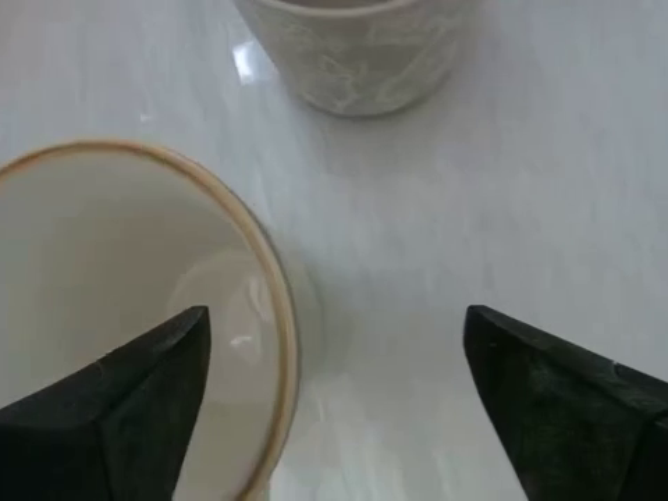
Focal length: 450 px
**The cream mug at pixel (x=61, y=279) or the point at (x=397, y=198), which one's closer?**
cream mug at pixel (x=61, y=279)

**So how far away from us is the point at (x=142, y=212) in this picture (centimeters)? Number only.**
13.9

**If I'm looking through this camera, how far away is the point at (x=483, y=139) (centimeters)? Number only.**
20.3

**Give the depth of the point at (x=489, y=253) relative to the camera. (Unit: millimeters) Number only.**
196

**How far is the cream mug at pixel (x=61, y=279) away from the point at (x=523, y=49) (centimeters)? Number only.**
20.8

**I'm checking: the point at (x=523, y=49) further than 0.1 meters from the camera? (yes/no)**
yes

